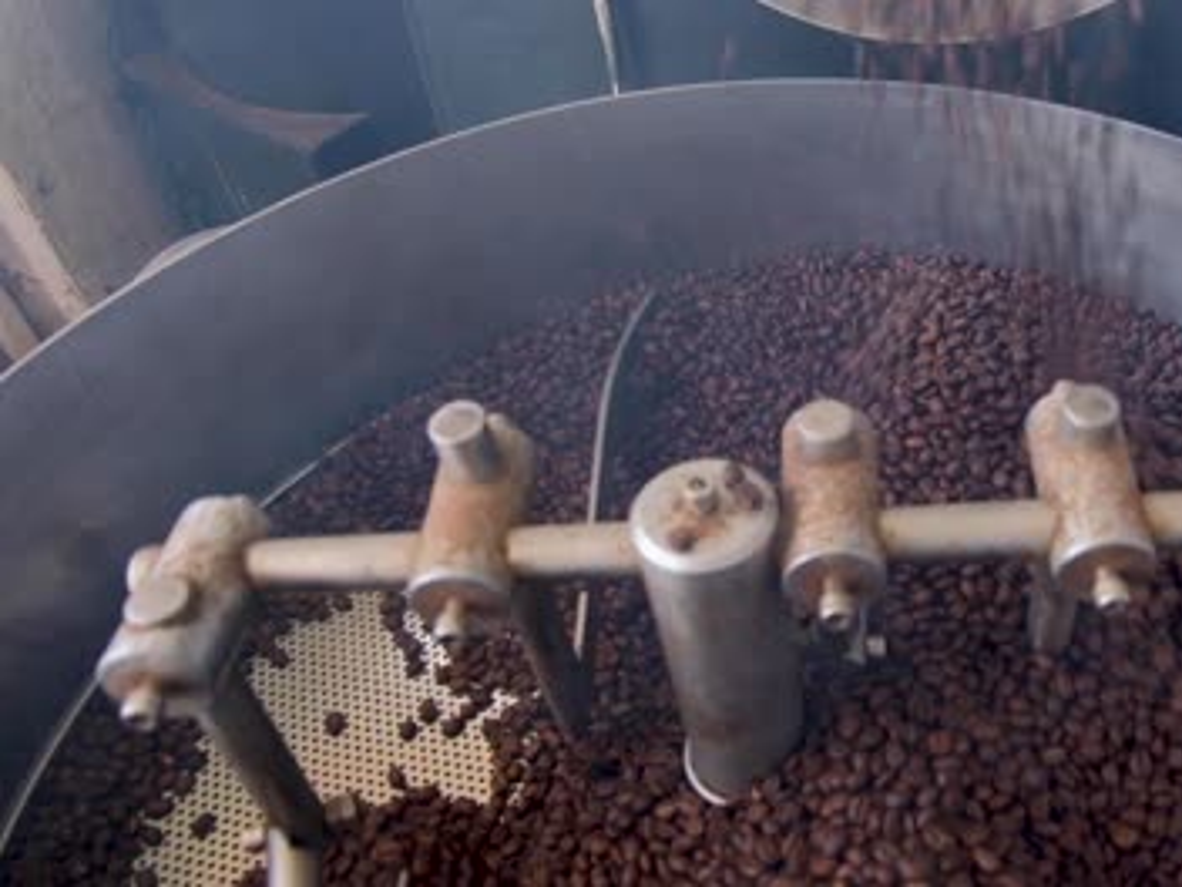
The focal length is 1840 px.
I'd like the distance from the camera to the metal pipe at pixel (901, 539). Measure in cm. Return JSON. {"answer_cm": 75.9}
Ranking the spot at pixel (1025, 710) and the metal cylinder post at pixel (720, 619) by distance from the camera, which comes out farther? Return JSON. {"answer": "spot at pixel (1025, 710)"}
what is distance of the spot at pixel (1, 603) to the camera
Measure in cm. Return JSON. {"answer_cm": 95.5}
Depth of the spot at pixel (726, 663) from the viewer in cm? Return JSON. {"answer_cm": 79.1}
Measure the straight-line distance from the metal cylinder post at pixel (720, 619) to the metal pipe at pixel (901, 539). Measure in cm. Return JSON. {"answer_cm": 8.2}
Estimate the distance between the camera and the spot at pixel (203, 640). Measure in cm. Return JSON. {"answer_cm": 74.9}
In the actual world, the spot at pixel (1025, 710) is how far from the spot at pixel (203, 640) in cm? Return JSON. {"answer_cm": 39.3}
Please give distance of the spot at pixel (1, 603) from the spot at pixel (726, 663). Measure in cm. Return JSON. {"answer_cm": 41.5}
